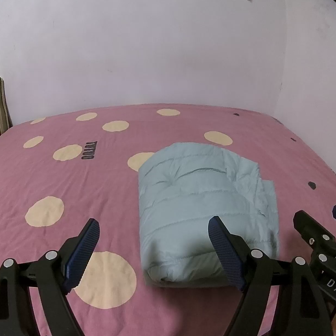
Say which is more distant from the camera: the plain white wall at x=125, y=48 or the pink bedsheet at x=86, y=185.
the plain white wall
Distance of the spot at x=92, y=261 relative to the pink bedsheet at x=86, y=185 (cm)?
20.4 centimeters
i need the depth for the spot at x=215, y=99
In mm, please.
915 millimeters
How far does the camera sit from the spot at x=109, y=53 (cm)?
69.7 centimeters
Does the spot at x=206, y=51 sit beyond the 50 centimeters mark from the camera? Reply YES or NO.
YES
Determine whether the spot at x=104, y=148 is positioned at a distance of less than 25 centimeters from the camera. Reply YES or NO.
NO
